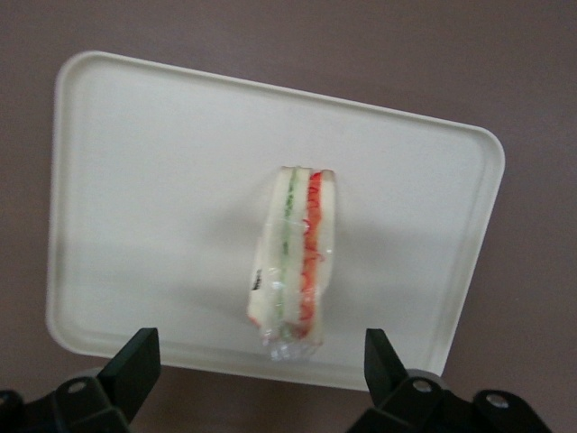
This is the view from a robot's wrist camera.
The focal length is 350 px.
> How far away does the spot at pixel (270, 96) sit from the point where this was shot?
It's roughly 0.290 m from the lens.
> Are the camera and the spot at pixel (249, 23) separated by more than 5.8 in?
Yes.
